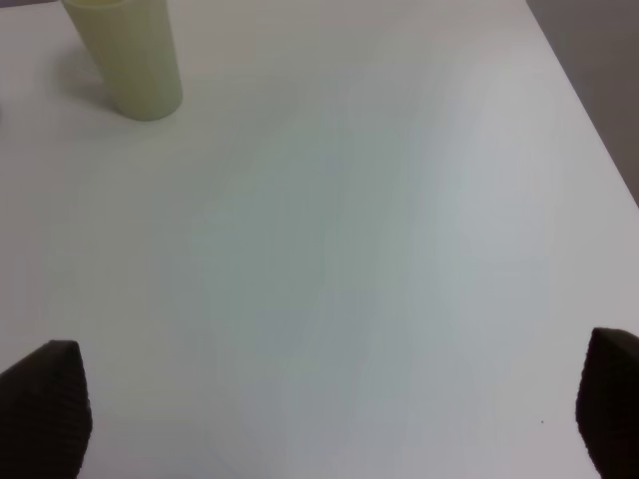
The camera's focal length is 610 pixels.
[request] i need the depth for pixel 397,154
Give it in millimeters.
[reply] 484 millimeters
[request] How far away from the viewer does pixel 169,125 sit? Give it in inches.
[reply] 19.6 inches
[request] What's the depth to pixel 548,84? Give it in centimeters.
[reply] 54.4 centimeters
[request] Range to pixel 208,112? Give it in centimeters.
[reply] 50.8 centimeters
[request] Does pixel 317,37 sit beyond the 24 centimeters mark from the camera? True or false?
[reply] True
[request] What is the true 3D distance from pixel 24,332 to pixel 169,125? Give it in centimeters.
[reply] 20.1 centimeters
